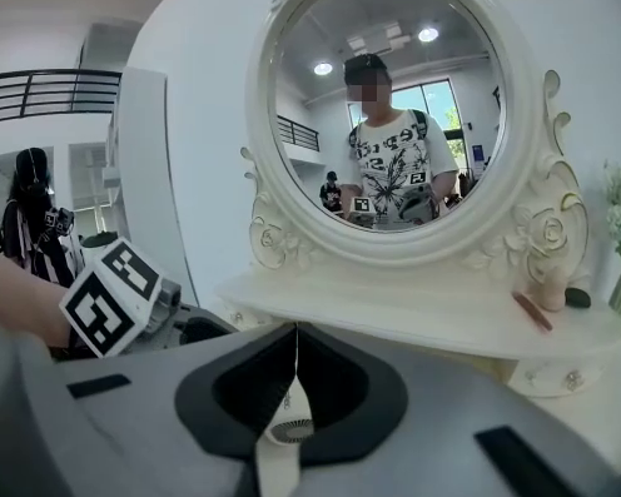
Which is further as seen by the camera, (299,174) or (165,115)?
(165,115)

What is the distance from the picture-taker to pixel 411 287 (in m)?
0.304

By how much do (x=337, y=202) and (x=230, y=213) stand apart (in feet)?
1.223

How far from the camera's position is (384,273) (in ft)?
1.061

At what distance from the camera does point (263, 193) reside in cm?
41.0

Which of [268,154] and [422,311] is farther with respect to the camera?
[268,154]

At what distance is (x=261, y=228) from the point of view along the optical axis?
440 mm

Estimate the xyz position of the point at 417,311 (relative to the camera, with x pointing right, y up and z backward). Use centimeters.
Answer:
(16.0, -9.6, -26.4)

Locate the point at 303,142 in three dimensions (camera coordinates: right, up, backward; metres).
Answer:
(-0.012, 0.233, -0.376)

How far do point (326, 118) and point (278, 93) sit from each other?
13.8 cm

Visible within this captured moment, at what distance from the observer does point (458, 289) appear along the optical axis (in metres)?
0.264

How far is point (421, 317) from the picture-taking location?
9.80 inches

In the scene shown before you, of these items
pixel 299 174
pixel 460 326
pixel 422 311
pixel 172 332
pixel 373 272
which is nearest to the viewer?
pixel 172 332

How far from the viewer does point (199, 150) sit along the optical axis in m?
0.594

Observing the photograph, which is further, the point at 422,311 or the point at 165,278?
the point at 422,311

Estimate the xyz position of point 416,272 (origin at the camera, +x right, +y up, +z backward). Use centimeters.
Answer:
(17.4, -4.2, -29.5)

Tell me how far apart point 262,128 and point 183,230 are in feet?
2.460

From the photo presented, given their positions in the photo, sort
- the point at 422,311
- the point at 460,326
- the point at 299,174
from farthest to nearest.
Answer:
the point at 299,174
the point at 422,311
the point at 460,326

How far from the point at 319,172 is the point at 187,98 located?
75.6 cm

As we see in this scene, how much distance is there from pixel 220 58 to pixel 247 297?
76.4cm

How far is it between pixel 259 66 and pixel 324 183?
31.6 centimetres

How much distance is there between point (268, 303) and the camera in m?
0.347

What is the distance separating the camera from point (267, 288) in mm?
407
